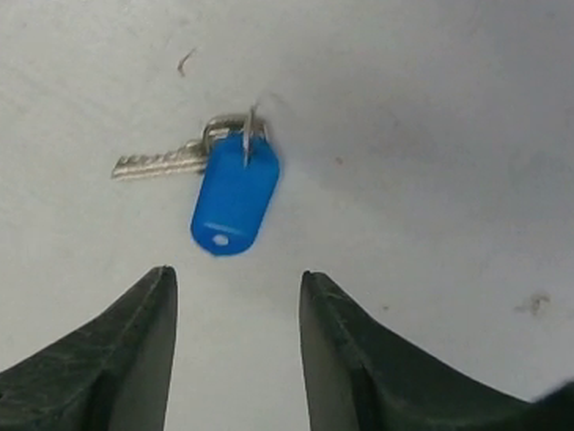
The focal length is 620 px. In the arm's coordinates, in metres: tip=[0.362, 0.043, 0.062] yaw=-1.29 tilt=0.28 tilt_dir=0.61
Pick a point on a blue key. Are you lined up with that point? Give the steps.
Blue key: at (238, 189)
Spot straight below the gripper: (254, 172)
Error right in the picture ≈ -0.005 m
Error up in the picture ≈ -0.007 m
Picture right, in the arm's axes = (cos(yaw), sin(yaw)) = (cos(-1.29), sin(-1.29)) = (0.277, -0.961)
Picture up, in the arm's axes = (-sin(yaw), cos(yaw)) = (0.961, 0.277)
Move = error right · picture right + error up · picture up = -0.005 · (0.277, -0.961) + (-0.007) · (0.961, 0.277) = (-0.008, 0.003) m
Goal = tip + move = (0.362, 0.043) + (-0.008, 0.003) = (0.354, 0.046) m
Distance to move = √((-0.008)² + 0.003²) = 0.009 m
Lined up (within 0.02 m)? 0.009 < 0.02, so yes
